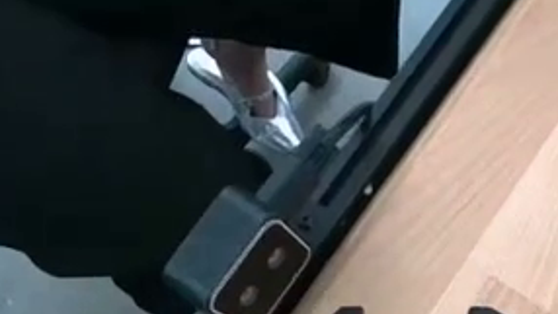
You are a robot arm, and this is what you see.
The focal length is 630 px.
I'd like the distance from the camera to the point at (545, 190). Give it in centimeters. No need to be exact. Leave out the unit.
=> 25
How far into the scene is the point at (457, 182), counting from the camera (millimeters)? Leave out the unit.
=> 268
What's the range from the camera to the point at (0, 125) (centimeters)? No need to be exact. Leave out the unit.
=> 47
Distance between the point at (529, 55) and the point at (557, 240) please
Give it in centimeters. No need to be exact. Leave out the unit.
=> 9
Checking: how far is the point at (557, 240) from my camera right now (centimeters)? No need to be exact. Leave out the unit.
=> 24
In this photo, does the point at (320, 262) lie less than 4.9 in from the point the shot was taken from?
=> no
